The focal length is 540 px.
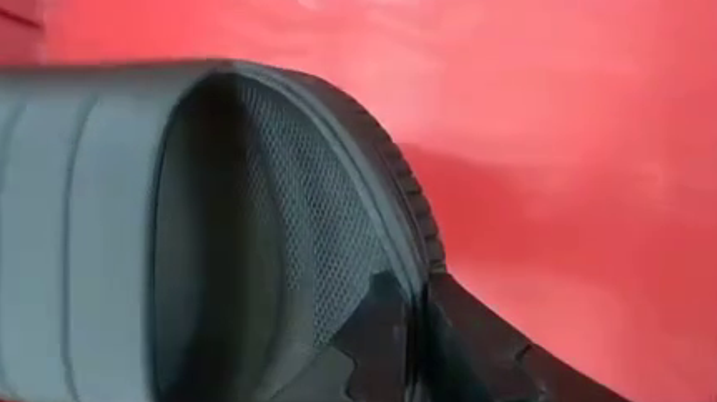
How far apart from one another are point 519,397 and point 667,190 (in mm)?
203

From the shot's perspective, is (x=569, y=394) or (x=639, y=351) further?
(x=639, y=351)

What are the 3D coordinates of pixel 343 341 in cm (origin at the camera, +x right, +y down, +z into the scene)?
(-0.2, 2.0, 7.5)

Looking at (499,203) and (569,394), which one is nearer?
(569,394)

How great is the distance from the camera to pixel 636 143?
8.95 inches

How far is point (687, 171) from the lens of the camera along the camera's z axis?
0.733ft

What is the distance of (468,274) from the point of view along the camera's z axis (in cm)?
24.2

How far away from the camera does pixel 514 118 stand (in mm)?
237

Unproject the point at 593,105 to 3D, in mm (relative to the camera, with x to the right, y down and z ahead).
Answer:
(101, -41, 230)

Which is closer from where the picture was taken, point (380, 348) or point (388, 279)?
point (380, 348)

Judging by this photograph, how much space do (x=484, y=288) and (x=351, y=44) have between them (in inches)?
5.02

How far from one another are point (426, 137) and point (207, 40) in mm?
118

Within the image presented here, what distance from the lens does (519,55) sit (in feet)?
0.775

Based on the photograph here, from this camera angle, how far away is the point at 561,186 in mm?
234

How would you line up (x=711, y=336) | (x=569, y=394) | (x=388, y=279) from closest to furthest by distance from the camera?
(x=569, y=394) → (x=388, y=279) → (x=711, y=336)

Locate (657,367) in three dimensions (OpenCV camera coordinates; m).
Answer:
(0.129, 0.072, 0.227)

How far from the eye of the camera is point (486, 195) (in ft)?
0.789

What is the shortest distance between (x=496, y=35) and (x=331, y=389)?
0.210 meters

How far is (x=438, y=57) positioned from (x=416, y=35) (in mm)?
14

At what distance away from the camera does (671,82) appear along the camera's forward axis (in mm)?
223

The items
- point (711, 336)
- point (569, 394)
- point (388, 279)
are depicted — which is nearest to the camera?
point (569, 394)

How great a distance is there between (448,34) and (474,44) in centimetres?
1.3

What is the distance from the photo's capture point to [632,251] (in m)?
0.229
